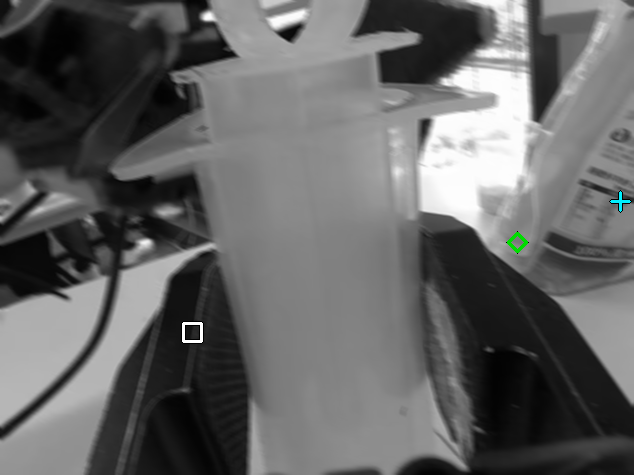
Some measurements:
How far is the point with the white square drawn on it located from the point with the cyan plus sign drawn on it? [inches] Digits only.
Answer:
13.9
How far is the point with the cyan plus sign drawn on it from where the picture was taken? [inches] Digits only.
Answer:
13.8
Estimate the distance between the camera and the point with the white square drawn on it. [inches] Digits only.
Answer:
2.8
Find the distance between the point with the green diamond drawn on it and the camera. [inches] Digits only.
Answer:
15.5
